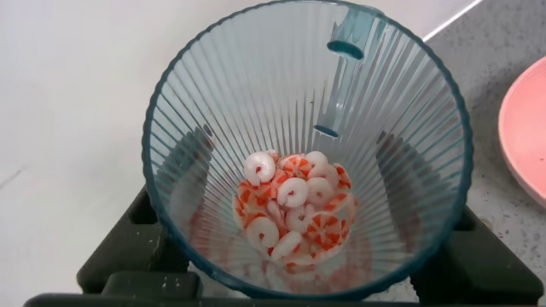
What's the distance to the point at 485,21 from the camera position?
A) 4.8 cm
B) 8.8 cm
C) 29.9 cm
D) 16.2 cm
C)
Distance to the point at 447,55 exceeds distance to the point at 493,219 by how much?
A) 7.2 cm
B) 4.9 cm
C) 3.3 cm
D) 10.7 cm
A)
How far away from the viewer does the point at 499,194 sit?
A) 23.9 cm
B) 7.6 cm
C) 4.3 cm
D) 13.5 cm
A)
